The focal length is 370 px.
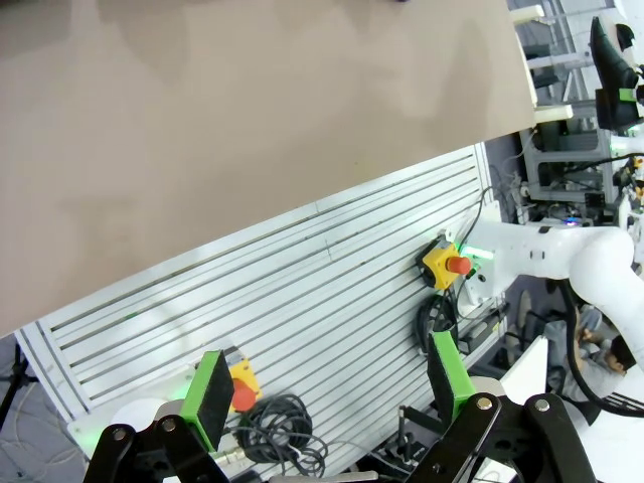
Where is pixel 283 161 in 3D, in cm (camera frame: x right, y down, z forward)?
(-5.0, -10.4, 43.0)

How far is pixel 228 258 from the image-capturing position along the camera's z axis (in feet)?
1.802

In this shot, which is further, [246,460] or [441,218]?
[441,218]

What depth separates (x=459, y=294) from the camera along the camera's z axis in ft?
2.760

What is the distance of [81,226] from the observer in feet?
1.030

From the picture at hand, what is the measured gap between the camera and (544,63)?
1.823 metres

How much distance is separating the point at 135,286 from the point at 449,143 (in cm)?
55.3

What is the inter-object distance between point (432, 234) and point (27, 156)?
0.749 metres

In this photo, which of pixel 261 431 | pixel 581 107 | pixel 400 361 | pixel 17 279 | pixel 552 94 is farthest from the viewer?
pixel 552 94

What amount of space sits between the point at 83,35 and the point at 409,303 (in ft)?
2.450

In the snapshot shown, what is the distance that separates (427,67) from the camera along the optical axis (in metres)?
0.544

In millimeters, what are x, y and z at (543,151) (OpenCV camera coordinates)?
(1534, -677, 2180)

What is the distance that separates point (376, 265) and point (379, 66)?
373mm

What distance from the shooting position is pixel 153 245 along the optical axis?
0.360 meters

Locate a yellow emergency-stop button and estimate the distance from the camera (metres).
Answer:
(449, 265), 0.722 metres

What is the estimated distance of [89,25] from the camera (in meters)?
0.280

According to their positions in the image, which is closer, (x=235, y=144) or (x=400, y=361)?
(x=235, y=144)

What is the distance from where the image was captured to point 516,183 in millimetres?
2345
